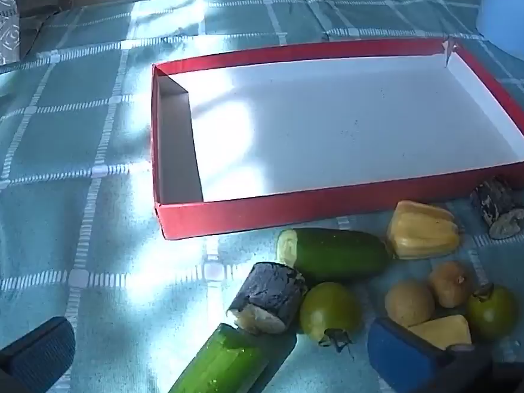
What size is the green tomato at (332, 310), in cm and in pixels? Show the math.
Actual span ~ 3.4 cm
Edges: (313, 340), (347, 289)
Span in pixels = sqrt((347 - 313)**2 + (340 - 289)**2) = 61 px
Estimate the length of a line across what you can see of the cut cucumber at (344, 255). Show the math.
Actual span ~ 7.0 cm
Edges: (276, 255), (390, 255)
Span in pixels = 390 - 276 = 114 px
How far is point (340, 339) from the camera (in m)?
0.23
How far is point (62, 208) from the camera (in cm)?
32.3
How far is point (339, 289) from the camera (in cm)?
23.7
